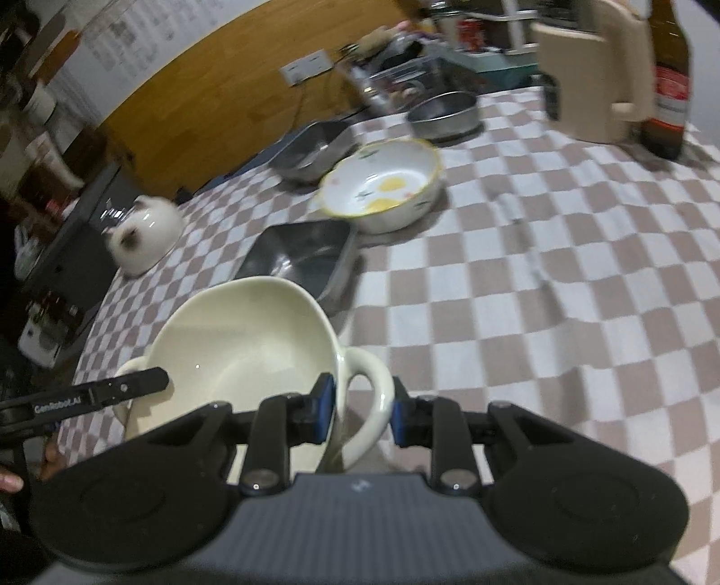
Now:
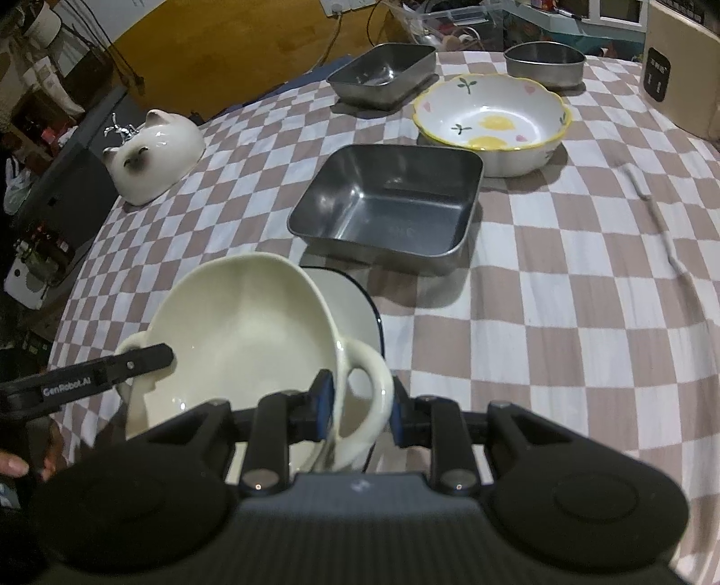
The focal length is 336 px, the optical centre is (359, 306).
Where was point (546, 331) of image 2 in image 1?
[404, 350]
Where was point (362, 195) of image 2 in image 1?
[288, 261]
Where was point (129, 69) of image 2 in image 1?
[121, 146]
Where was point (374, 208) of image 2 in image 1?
[294, 271]
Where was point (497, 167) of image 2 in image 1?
[377, 226]
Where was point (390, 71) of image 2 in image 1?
[322, 147]
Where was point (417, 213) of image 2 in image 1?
[322, 272]
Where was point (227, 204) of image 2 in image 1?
[199, 275]
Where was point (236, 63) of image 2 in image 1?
[214, 137]
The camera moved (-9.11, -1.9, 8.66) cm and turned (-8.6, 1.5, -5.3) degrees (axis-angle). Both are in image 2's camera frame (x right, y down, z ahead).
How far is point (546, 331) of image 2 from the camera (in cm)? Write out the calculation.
Match in image 1: (404, 350)
Lens distortion: too large to triangulate
Depth: about 19.1 cm
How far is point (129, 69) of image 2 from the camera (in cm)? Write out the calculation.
Match in image 1: (121, 146)
Lens distortion: too large to triangulate
Depth: about 77.4 cm
